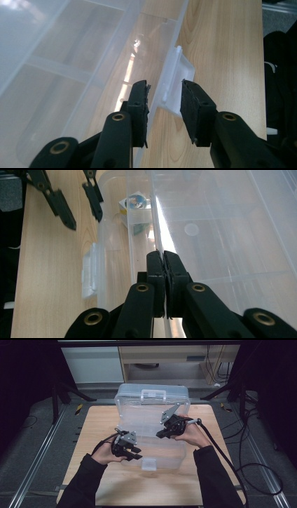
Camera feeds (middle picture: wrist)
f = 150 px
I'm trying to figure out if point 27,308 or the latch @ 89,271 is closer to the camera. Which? The latch @ 89,271
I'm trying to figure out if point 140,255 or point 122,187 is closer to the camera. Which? Point 140,255
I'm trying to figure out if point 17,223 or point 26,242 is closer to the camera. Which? Point 26,242
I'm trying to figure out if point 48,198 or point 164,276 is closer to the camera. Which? Point 164,276
